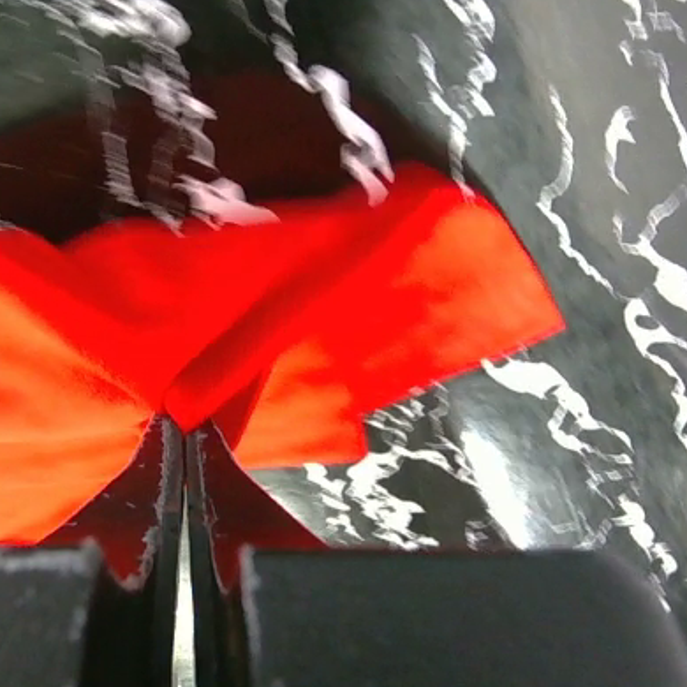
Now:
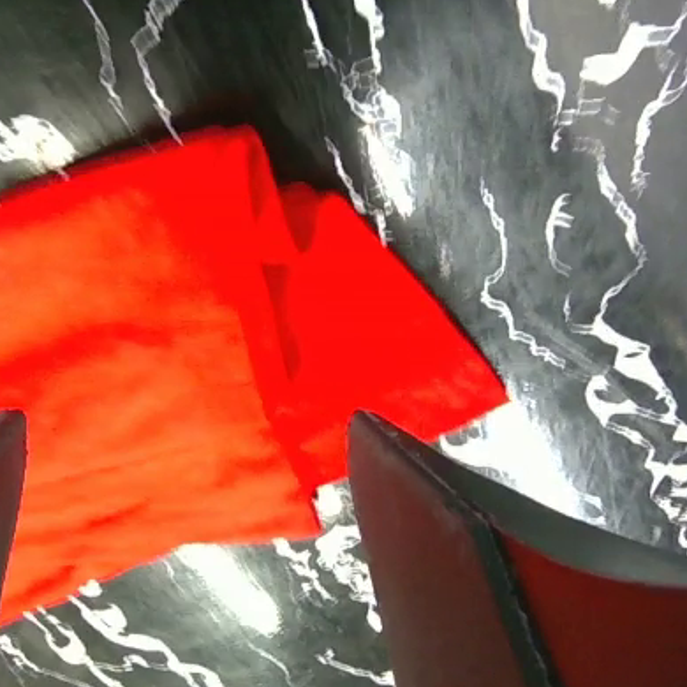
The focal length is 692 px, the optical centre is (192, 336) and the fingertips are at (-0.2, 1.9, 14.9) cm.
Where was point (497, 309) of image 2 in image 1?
[554, 223]
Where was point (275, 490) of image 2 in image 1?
[326, 409]
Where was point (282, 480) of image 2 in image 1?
[334, 394]
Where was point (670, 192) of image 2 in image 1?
out of view
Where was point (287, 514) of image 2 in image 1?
[332, 435]
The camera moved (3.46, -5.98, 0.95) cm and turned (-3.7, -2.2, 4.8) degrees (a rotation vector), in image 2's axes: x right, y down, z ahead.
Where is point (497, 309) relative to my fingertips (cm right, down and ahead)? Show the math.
In image 1: (554, 223)
Lens distortion: small
Without the rotation = (554, 223) rotated by (3.7, 2.2, -4.8) degrees = (581, 141)
Parallax in y = 141 - 309 = -168 px
Pixels from centre = 141 - 336 = -195 px
Depth = (focal length * move down - pixels from centre * move ahead) / parallax = (692 * (-5.98) - (-195) * 0.95) / (-168) = (-4138.16 - (-185.25)) / (-168) = -3952.91 / (-168) = 23.5 cm
Right of the camera = (x - centre x) * depth / focal length = (497 - 192) * 23.5 / 692 = 10.4 cm
Down from the camera = (y - centre y) * depth / focal length = (309 - 336) * 23.5 / 692 = -0.9 cm
From the fingertips = (right, down, depth) - fingertips = (10.4, -0.9, 23.5) - (-0.2, 1.9, 14.9) = (10.6, -2.8, 8.6) cm
Is that point where the fingertips would close? no
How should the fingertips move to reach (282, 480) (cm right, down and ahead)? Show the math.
In image 1: (334, 394)
Lens distortion: small
Without the rotation = (334, 394) rotated by (3.7, 2.2, -4.8) degrees = (364, 336)
Parallax in y = 336 - 480 = -144 px
Pixels from centre = 336 - 336 = 0 px
Depth = (focal length * move down - pixels from centre * move ahead) / parallax = (692 * (-5.98) - 0 * 0.95) / (-144) = (-4138.16 - 0) / (-144) = -4138.16 / (-144) = 28.7 cm
Right of the camera = (x - centre x) * depth / focal length = (282 - 192) * 28.7 / 692 = 3.7 cm
Down from the camera = (y - centre y) * depth / focal length = (480 - 336) * 28.7 / 692 = 6.0 cm
From the fingertips = (right, down, depth) - fingertips = (3.7, 6.0, 28.7) - (-0.2, 1.9, 14.9) = (3.9, 4.1, 13.8) cm
Is that point where the fingertips would close? no
